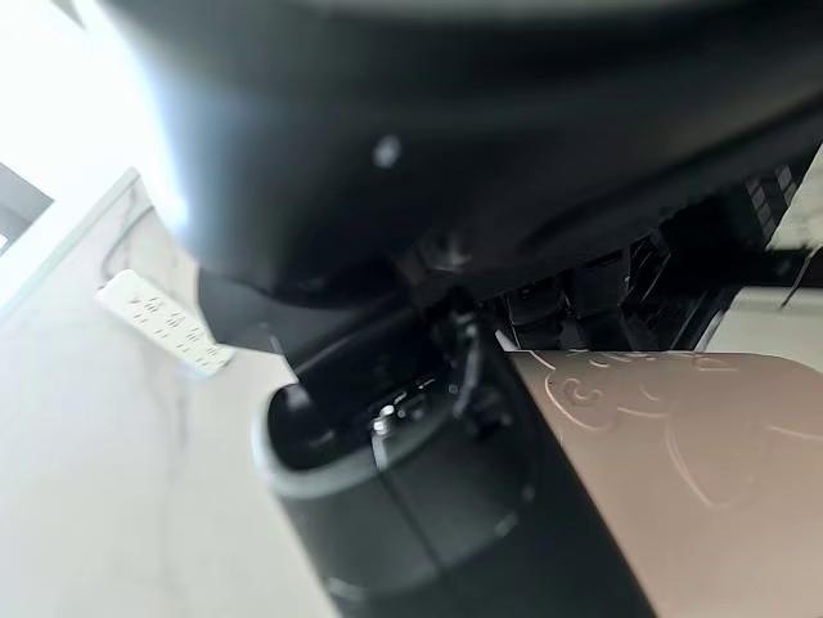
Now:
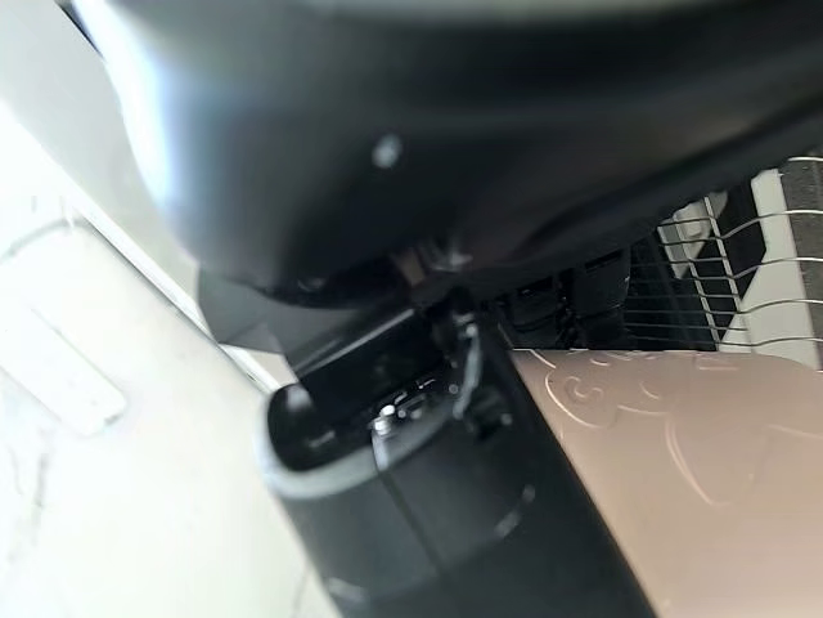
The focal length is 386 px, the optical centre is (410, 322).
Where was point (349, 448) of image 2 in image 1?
on the gripper
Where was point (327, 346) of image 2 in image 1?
moved
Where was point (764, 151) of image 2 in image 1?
on the gripper
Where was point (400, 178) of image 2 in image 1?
on the gripper
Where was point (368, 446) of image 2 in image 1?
on the gripper
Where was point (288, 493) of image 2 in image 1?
on the gripper
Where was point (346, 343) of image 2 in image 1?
moved
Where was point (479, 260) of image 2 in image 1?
on the gripper
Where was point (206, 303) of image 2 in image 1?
on the gripper
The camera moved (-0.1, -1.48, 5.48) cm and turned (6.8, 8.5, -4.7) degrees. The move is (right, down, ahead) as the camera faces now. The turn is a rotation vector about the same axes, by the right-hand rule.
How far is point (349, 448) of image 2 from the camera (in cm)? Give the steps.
Same point in image 1: it moves with the camera, so can't triangulate
Depth ≈ 6.6 cm
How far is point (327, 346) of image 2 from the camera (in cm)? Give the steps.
Same point in image 1: it moved, so can't triangulate
Depth ≈ 7.1 cm
